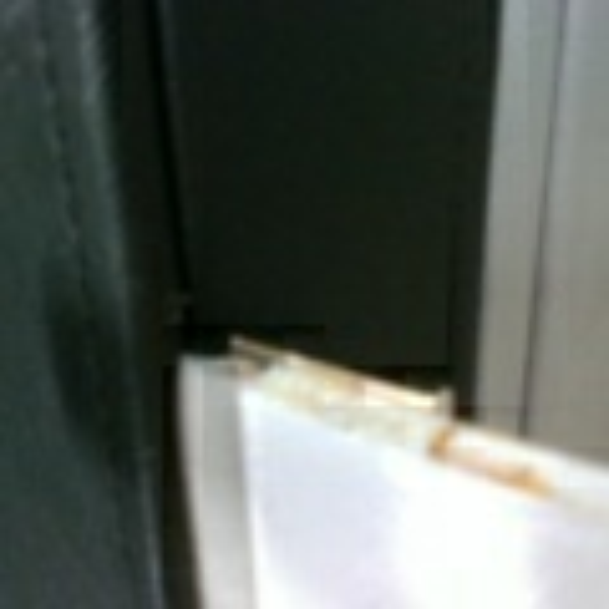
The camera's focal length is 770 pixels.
I want to know how far the spot at pixel (98, 367) is from the camera. [m] Roughly is fine. Leave out the unit.
0.07
I want to know how far the spot at pixel (378, 88) is from the camera. [m] Roughly is fine. Leave out the unit.
0.07
I want to know how far the spot at pixel (281, 170) is from the camera. [m] Roughly is fine. Leave out the unit.
0.07
I want to know how far the spot at pixel (144, 322) is from the camera. [m] Roughly is fine. Leave out the unit.
0.06
I want to know how far the spot at pixel (256, 479) is from the camera. [m] Roughly is fine. Leave out the unit.
0.06
